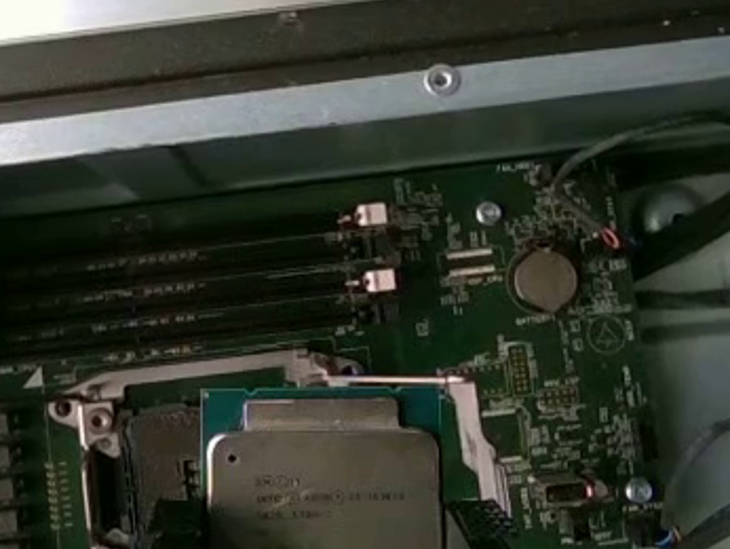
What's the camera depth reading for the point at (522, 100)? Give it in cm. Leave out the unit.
13.1
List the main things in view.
Circuit board, processor, memory slots, coin battery, cables, screws, metal case
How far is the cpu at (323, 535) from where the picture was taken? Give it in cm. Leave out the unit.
15.5
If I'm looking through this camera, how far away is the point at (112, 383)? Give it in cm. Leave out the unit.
26.9
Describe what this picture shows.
A close view inside a computer case shows a green circuit board with a processor at the bottom, memory slots above it, a round battery and some cables on the right.
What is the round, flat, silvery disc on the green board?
It is a coin cell battery.
